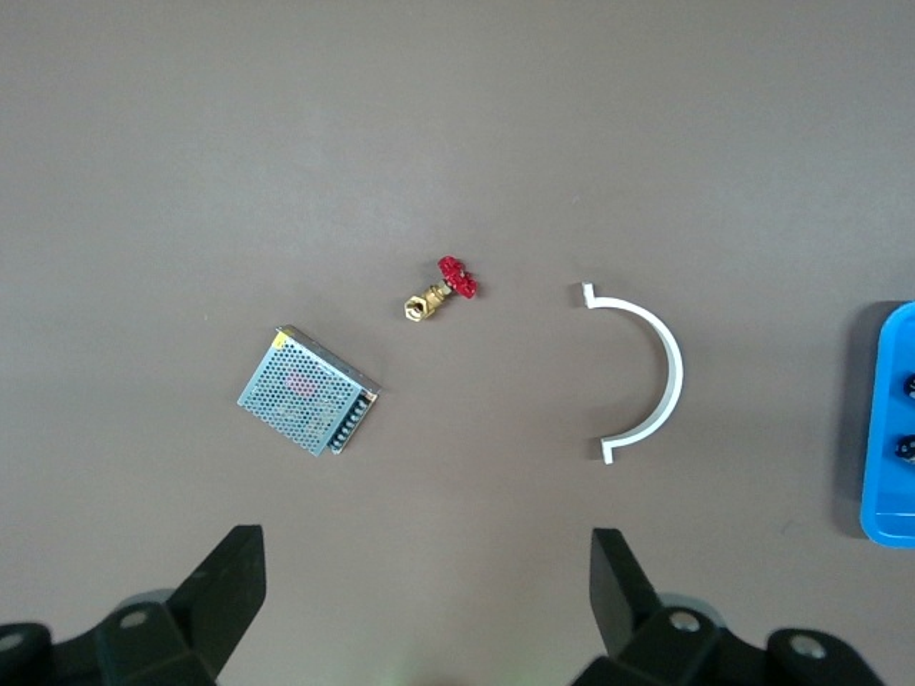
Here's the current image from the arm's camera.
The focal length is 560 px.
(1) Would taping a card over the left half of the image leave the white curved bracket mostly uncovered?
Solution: yes
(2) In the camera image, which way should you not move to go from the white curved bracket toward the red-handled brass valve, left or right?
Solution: right
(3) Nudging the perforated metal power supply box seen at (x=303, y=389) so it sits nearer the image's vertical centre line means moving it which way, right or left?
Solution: right
